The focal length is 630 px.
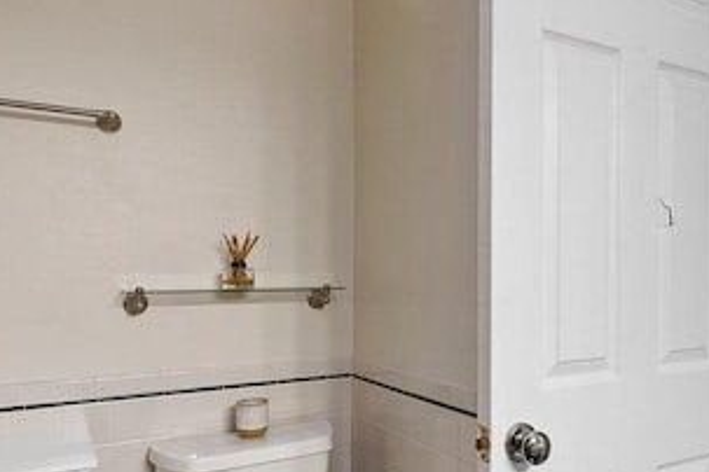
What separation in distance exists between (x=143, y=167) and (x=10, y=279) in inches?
16.8

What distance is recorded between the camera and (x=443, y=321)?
1518 mm

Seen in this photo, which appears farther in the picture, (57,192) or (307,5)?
(307,5)

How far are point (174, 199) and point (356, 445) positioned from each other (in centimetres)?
91

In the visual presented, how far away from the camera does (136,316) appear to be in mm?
1689

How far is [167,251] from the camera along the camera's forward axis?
1.75m

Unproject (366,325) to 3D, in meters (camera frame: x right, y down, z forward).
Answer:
(0.04, 0.28, 1.89)

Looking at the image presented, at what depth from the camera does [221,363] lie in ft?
5.85

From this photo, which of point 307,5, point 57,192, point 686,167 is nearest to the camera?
point 686,167

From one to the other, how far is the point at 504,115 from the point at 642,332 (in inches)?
19.5

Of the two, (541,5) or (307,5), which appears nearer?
(541,5)

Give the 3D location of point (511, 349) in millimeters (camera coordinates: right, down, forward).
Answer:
(255, 186, 978)

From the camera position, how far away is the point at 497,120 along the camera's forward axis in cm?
101

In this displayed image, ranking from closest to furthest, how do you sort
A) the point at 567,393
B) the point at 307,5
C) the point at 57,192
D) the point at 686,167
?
1. the point at 567,393
2. the point at 686,167
3. the point at 57,192
4. the point at 307,5

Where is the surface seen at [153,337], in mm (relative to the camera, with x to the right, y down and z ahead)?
(-532, 282, 1708)

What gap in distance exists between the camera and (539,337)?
1.01m

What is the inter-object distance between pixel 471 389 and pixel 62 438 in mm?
991

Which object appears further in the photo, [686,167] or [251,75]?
[251,75]

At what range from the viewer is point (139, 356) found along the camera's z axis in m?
1.69

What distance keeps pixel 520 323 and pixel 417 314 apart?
2.13 feet

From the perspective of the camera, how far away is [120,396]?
164cm

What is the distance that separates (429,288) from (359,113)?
682 millimetres

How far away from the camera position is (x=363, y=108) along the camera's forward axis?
6.47ft
